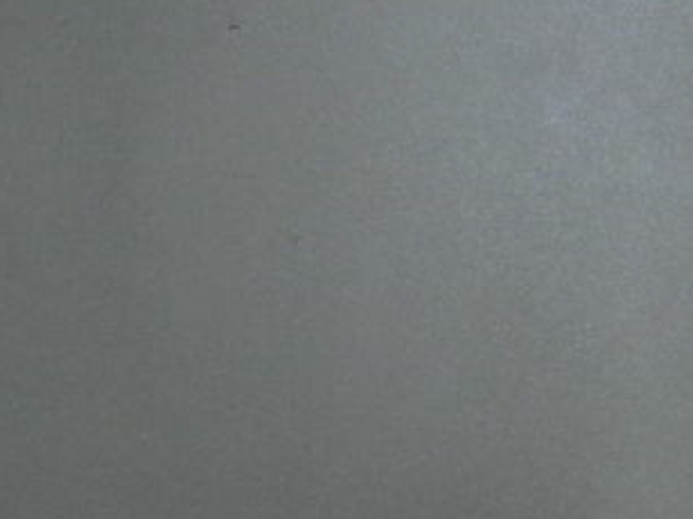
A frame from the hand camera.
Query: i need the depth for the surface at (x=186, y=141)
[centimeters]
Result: 22.7 cm.
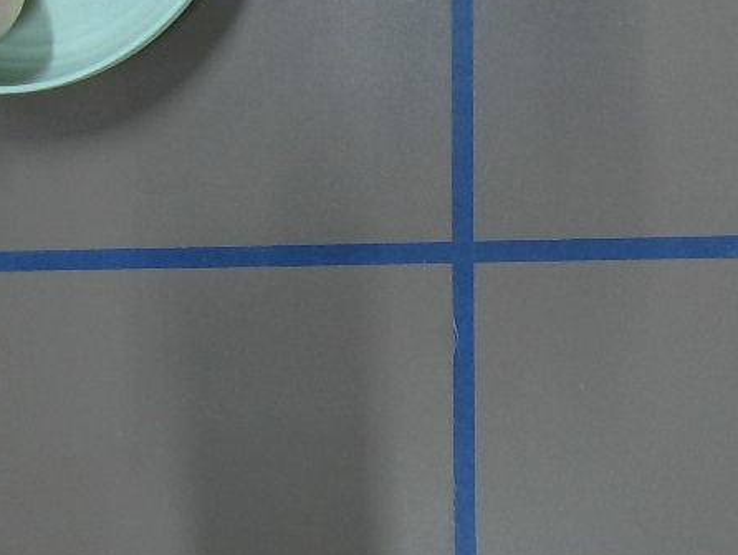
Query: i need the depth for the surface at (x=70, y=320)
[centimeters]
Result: 37.8 cm.
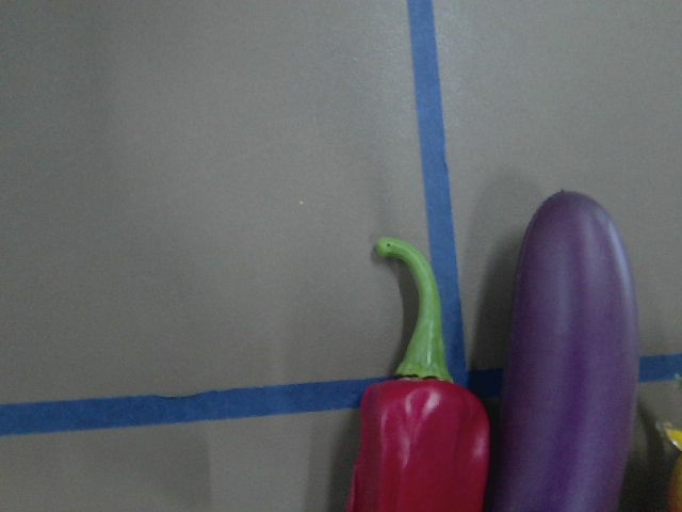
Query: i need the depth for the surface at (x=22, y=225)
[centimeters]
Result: 16.6 cm.
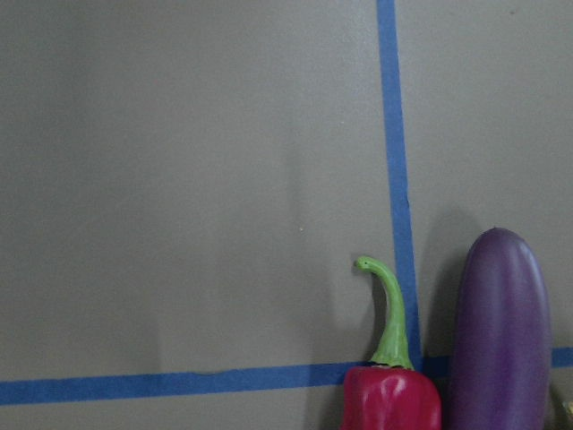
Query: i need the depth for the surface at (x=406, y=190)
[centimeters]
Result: 21.1 cm.
